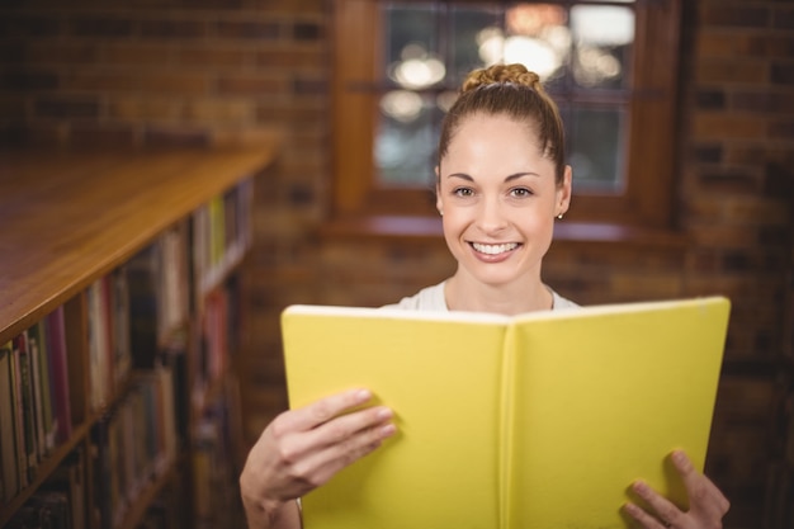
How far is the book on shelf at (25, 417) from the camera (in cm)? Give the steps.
Opposite edges: (17, 336), (34, 475)
Physical size ≈ 21.7 cm
Size in the image = √((34 − 17)² + (475 − 336)²) = 140 px
Focal length ≈ 860 px
Depth = focal length × physical size / size in the image = 860 × 21.7 / 140 = 133.3 cm
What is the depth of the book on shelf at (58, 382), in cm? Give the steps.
Opposite edges: (53, 310), (63, 441)
Physical size ≈ 22.0 cm
Size in the image = √((63 − 53)² + (441 − 310)²) = 131 px
Depth = focal length × physical size / size in the image = 860 × 22.0 / 131 = 144.4 cm
